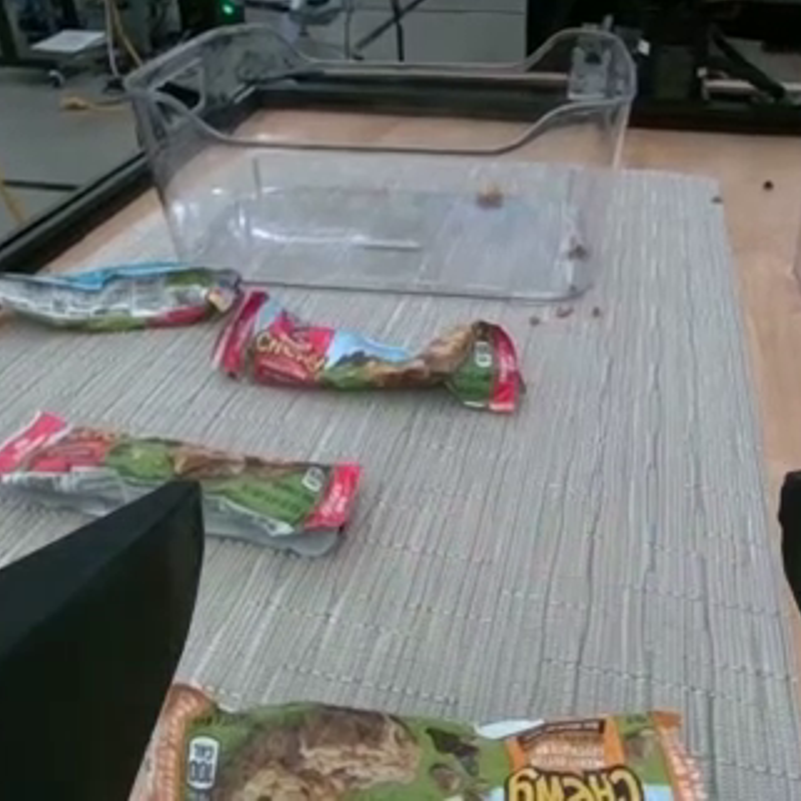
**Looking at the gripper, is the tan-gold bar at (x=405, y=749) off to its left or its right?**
Left.

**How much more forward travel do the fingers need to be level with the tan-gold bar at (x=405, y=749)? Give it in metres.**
Roughly 0.058m ahead of the tips.

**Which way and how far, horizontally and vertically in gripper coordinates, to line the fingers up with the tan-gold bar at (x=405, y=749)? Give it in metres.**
Go 0.012m to the left and 0.104m down.

